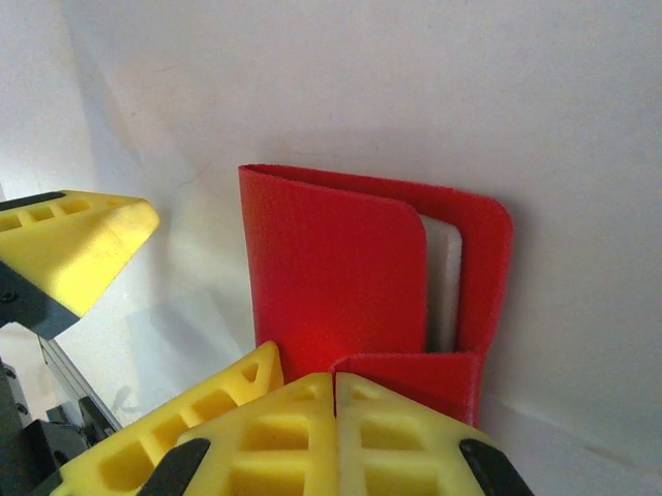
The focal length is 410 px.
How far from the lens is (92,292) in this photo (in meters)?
0.187

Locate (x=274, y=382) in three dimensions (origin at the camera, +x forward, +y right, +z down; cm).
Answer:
(12.0, -1.6, 4.0)

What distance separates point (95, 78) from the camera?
0.210 m

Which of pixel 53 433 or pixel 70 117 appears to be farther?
pixel 70 117

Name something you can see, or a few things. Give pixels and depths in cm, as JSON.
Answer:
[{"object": "card holder", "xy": [331, 269], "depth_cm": 10.0}]

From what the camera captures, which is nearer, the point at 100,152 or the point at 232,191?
the point at 232,191

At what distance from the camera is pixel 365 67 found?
9.6cm

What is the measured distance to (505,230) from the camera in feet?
0.255

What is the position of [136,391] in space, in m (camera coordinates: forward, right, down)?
(0.315, -0.151, 0.112)

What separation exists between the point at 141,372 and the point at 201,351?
11.6 cm

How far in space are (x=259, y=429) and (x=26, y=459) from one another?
0.106m

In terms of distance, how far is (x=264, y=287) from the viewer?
0.126 m

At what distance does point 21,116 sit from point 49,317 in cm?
25.7

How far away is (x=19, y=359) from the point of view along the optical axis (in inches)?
23.45

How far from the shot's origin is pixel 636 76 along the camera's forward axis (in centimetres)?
6.3

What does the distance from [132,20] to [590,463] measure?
0.212 m

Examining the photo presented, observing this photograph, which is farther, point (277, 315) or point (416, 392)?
point (277, 315)

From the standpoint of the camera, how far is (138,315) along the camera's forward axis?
261 millimetres
